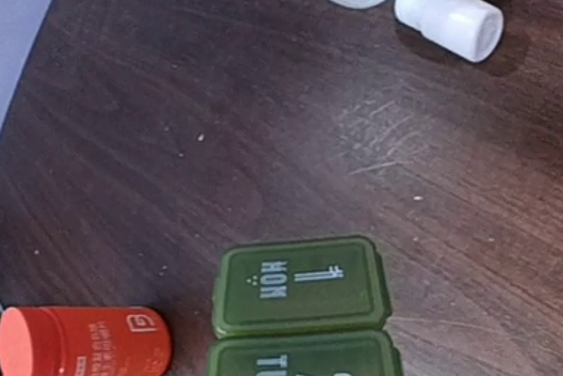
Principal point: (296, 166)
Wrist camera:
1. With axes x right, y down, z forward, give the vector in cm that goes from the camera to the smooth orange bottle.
(-13.4, 10.4, 24.3)
